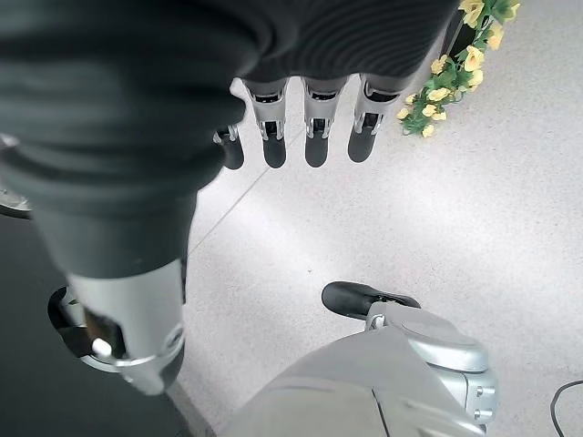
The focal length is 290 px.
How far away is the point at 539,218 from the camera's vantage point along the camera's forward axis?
0.52 metres

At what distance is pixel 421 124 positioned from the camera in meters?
0.57

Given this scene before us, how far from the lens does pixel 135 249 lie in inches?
2.36

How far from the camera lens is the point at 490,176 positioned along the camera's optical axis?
1.801ft

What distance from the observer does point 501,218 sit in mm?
535

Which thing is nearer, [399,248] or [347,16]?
[347,16]

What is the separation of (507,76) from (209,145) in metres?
0.74

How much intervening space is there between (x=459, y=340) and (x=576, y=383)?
1.466 feet

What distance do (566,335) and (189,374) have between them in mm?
716

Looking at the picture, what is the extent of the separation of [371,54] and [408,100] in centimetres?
59.8

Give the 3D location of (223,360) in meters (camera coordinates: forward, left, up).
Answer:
(0.625, 0.119, -0.277)

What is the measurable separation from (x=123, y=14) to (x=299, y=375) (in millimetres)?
136

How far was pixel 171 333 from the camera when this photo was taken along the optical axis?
79mm

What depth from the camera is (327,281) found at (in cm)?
59.6

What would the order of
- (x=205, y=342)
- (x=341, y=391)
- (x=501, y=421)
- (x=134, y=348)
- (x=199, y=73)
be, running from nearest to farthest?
(x=199, y=73), (x=134, y=348), (x=341, y=391), (x=501, y=421), (x=205, y=342)

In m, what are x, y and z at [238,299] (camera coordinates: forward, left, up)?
(0.637, 0.090, -0.148)

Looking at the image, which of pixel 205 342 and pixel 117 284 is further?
pixel 205 342

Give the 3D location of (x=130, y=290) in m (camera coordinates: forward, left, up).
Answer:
(0.065, 0.033, -0.013)

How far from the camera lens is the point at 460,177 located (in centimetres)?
56.1

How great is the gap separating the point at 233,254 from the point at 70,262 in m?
0.60

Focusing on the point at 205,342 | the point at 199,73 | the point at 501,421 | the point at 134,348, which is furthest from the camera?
the point at 205,342

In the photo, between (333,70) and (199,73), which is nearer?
(199,73)

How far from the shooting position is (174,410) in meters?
0.65
